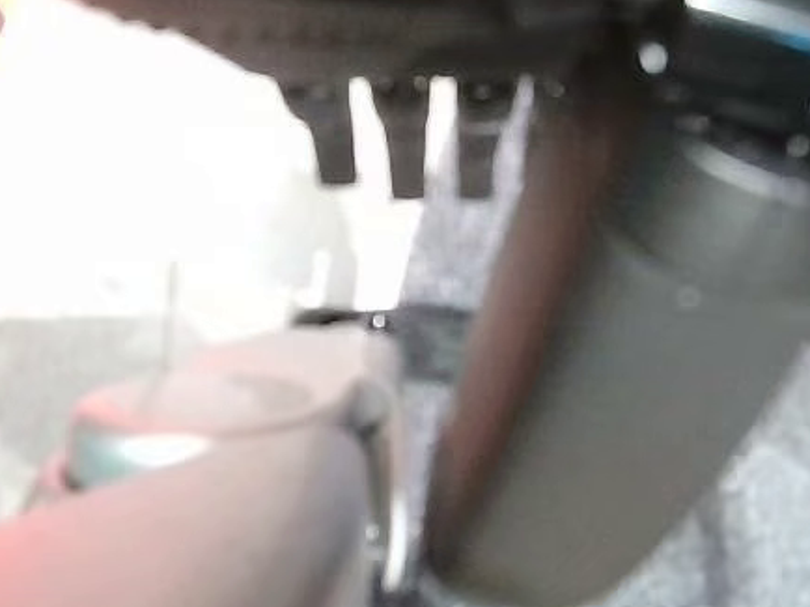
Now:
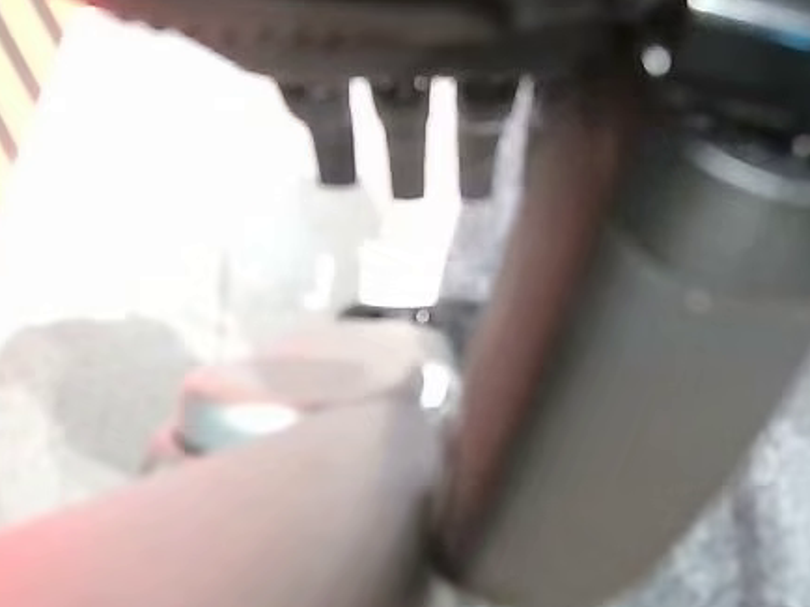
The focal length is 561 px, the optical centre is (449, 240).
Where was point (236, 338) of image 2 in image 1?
[184, 343]
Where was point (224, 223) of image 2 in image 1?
[174, 221]
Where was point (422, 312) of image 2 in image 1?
[378, 318]
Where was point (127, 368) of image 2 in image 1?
[68, 374]
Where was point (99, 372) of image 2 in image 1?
[38, 377]
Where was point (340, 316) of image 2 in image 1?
[297, 322]
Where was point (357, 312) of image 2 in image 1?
[314, 319]
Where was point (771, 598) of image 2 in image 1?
out of view
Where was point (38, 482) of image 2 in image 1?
out of view
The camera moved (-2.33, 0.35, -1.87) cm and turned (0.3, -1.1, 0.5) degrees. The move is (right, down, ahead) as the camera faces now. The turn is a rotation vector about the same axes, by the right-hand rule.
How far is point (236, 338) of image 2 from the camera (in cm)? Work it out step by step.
Same point in image 1: (184, 343)
Lens distortion: small
Without the rotation = (184, 343) rotated by (-0.3, 1.1, -0.5) degrees = (198, 347)
Parallax in x = 198 - 236 = -38 px
Pixels from centre = 198 - 449 = -251 px
Depth = (focal length * move right - pixels from centre * move ahead) / parallax = (561 * (-2.33) - (-251) * (-1.87)) / (-38) = (-1307.13 - 469.37) / (-38) = -1776.5 / (-38) = 46.8 cm
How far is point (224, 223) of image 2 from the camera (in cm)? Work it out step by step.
Same point in image 1: (174, 221)
Lens distortion: small
Without the rotation = (174, 221) rotated by (-0.3, 1.1, -0.5) degrees = (187, 226)
Parallax in x = 187 - 224 = -37 px
Pixels from centre = 187 - 449 = -262 px
Depth = (focal length * move right - pixels from centre * move ahead) / parallax = (561 * (-2.33) - (-262) * (-1.87)) / (-37) = (-1307.13 - 489.94) / (-37) = -1797.07 / (-37) = 48.6 cm
